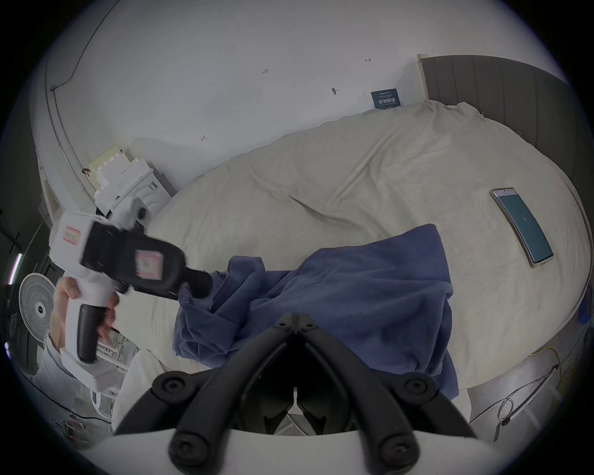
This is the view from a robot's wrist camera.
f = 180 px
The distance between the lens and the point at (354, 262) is 0.19 metres.
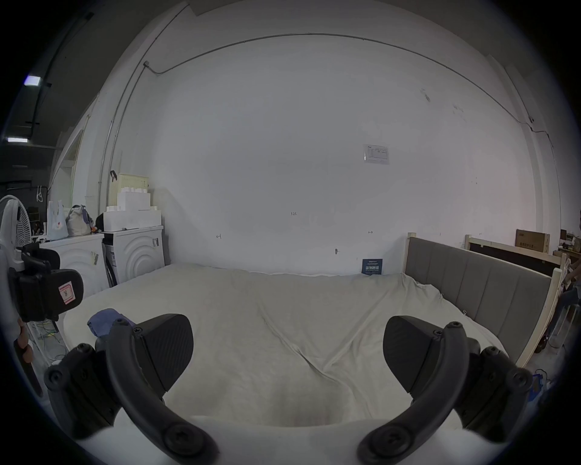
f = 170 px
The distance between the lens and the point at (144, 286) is 0.79 metres.
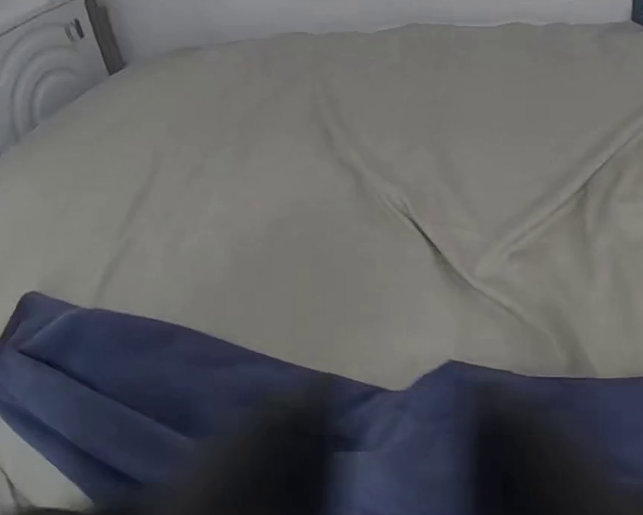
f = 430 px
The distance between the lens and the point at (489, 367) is 0.29 metres.
